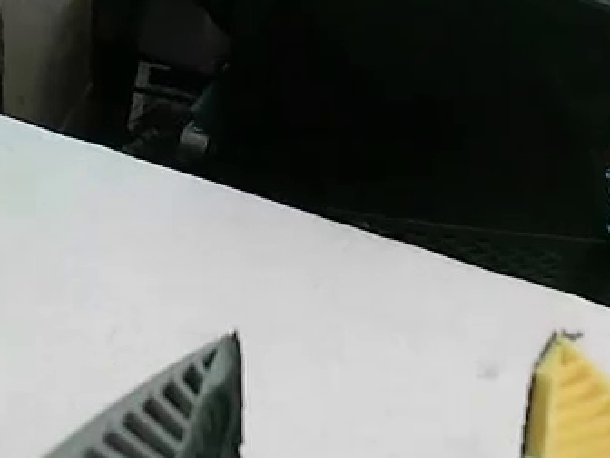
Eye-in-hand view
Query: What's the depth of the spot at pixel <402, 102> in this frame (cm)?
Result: Estimated at 71 cm.
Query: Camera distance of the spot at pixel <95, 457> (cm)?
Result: The camera is 10 cm from the spot at pixel <95, 457>.
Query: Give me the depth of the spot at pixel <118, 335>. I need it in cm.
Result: I'd say 40 cm.
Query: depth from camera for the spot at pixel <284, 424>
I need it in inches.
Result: Roughly 15 in from the viewpoint.
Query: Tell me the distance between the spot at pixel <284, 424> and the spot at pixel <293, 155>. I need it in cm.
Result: Around 46 cm, point to point.
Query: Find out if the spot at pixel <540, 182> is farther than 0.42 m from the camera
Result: yes
